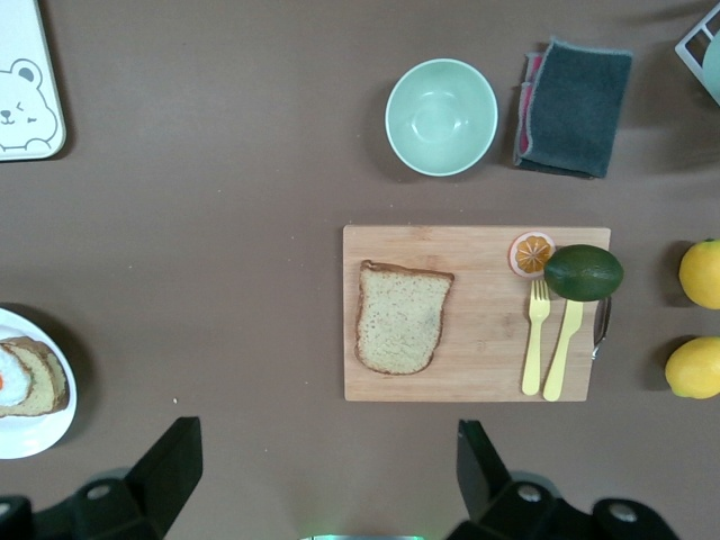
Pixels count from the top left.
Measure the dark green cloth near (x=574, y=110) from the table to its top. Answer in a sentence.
The dark green cloth near (x=574, y=110) rises 37 mm from the table.
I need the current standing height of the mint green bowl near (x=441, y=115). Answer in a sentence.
The mint green bowl near (x=441, y=115) rises 47 mm from the table.
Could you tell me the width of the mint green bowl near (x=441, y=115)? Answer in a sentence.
The width across the mint green bowl near (x=441, y=115) works out to 120 mm.
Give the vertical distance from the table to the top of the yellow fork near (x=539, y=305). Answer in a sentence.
The top of the yellow fork near (x=539, y=305) is 22 mm above the table.
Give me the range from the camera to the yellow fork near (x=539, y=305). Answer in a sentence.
The camera is separated from the yellow fork near (x=539, y=305) by 545 mm.
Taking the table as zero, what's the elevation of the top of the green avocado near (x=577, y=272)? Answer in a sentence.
The top of the green avocado near (x=577, y=272) is 73 mm above the table.
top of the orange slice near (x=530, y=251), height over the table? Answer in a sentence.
Measured up from the table, the highest point of the orange slice near (x=530, y=251) is at 18 mm.
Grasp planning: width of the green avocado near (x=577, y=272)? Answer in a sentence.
The span of the green avocado near (x=577, y=272) from edge to edge is 84 mm.
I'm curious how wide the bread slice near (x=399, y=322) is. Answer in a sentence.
To grasp the bread slice near (x=399, y=322), the gripper must open about 109 mm.
